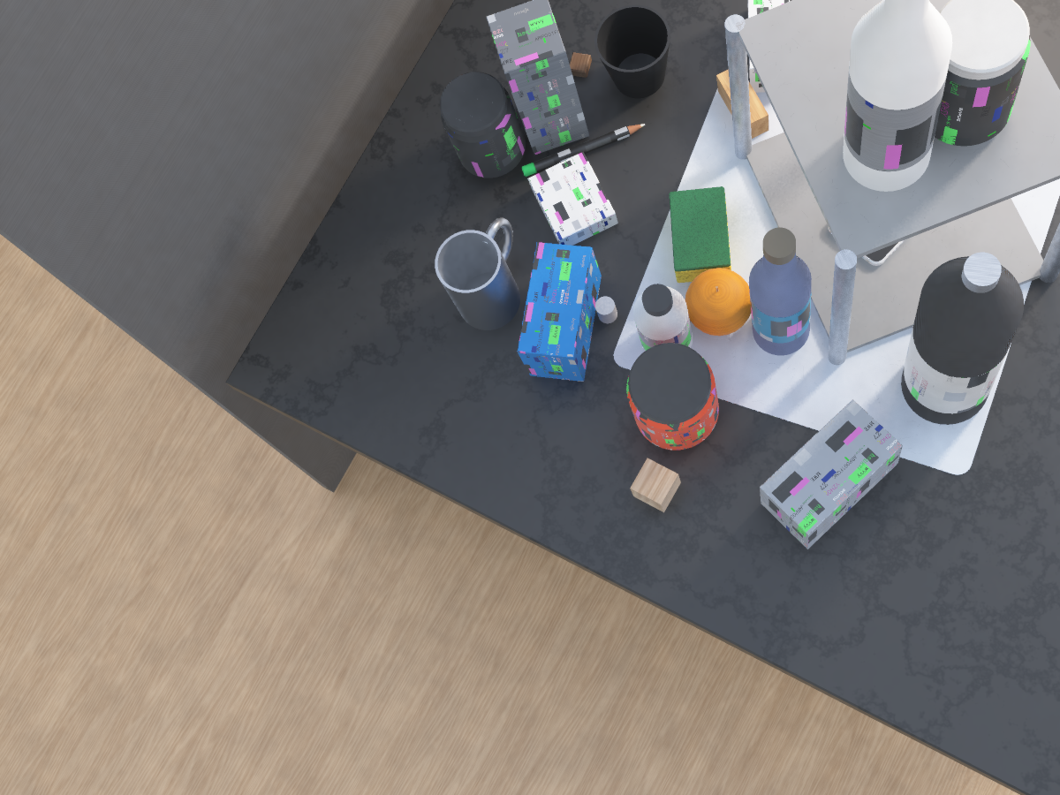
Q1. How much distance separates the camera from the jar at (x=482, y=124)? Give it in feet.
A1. Around 5.1 feet.

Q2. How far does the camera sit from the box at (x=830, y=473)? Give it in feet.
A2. Around 4.6 feet.

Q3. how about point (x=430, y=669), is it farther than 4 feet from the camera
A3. Yes.

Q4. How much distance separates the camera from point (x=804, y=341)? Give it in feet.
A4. Around 5.0 feet.

